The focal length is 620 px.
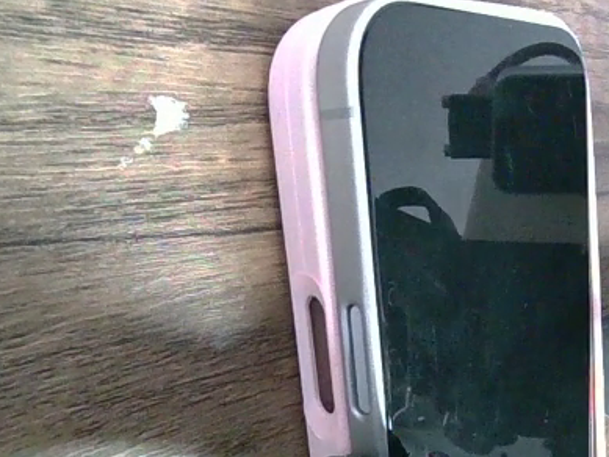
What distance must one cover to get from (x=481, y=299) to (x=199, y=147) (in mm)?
51

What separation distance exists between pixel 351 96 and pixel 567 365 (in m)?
0.075

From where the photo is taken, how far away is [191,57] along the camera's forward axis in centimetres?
9.0

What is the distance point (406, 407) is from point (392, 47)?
0.170 feet

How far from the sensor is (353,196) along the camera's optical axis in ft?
0.275

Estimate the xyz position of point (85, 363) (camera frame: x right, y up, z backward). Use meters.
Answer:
(-0.028, -0.018, -0.083)

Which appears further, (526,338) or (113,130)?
(526,338)

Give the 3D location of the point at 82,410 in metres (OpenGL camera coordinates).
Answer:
(-0.029, -0.024, -0.083)

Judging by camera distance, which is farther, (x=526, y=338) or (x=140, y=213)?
(x=526, y=338)

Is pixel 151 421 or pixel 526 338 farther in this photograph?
pixel 526 338

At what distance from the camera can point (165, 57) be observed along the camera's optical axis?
0.287 feet

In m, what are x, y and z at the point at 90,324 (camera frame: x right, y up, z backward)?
(-0.028, -0.013, -0.083)

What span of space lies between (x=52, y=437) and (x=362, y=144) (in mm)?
55

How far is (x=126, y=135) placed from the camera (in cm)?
8.5

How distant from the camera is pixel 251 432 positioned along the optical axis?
0.097m

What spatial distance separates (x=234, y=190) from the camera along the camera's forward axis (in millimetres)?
94

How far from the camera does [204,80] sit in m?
0.091

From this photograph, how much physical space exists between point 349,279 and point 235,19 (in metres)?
0.041

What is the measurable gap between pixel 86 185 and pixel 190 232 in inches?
0.60

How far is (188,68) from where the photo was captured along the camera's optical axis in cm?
8.9

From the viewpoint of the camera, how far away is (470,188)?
9.7 centimetres
